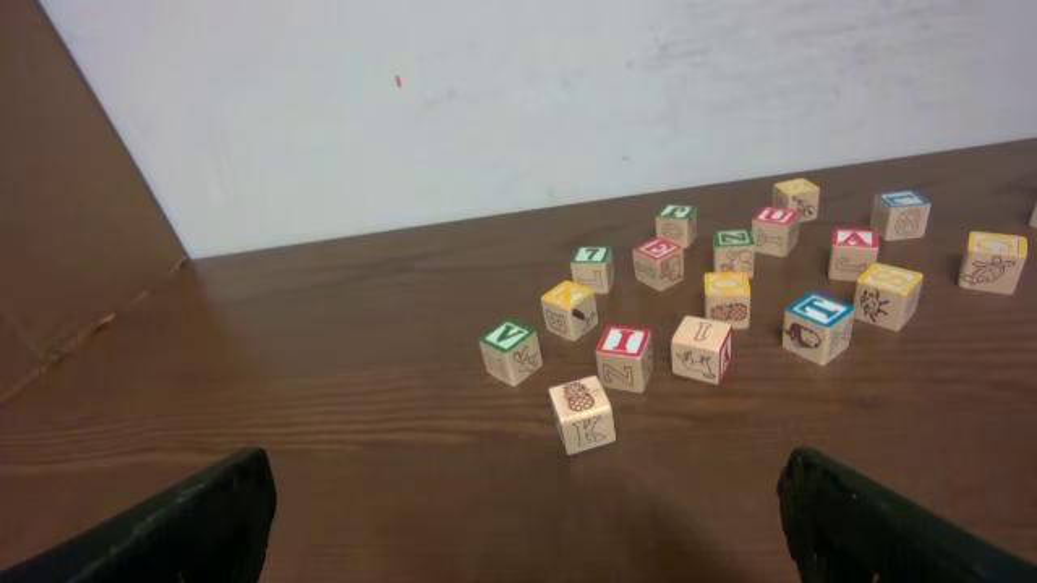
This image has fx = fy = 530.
Q1. Which is nearest the camera out of the tan cube seen at (585, 421) and the block seen at (995, 253)?
A1. the tan cube

Q2. Judging by the image, how wide do you think the tan cube seen at (585, 421) is?
A2. about 3.1 cm

